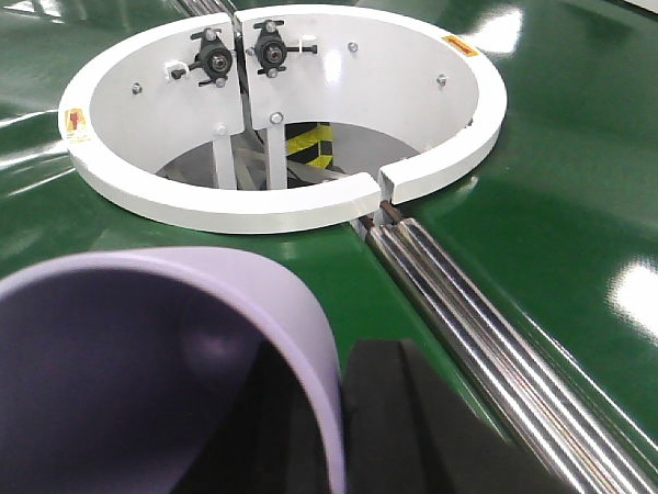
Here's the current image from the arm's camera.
- Between the point at (345,270) and the point at (25,434), which is at greater depth?
= point at (345,270)
- How far away from the viewer does the point at (610,257) sit? Report lengths in centimeters. Just the number.
= 59.9
- Estimate the extra distance from the camera to the point at (526,192) compared with the point at (287,372). Report lengths in centimeters. Just the number.
= 57.6
- camera to the point at (157,445) longer than camera to the point at (601,30)?
= no
- how far is the point at (157,445) from the point at (610,257) in real life
Report lengths in centimeters. Just the number.
= 56.9
